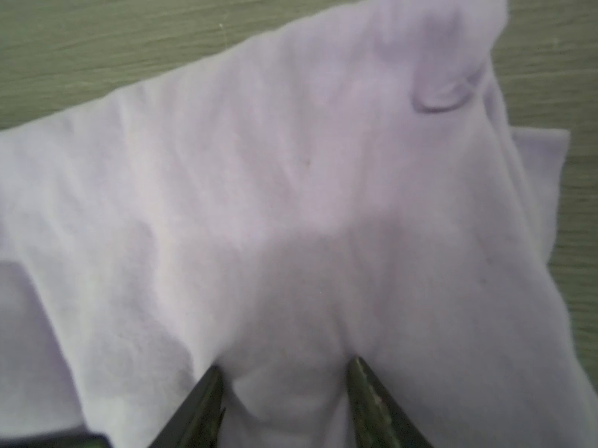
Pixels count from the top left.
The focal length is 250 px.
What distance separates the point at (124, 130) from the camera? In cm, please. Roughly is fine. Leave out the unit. 11
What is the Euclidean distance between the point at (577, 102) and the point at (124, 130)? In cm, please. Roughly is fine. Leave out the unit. 18
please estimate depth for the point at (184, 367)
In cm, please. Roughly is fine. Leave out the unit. 10
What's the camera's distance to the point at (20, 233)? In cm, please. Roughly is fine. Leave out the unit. 10
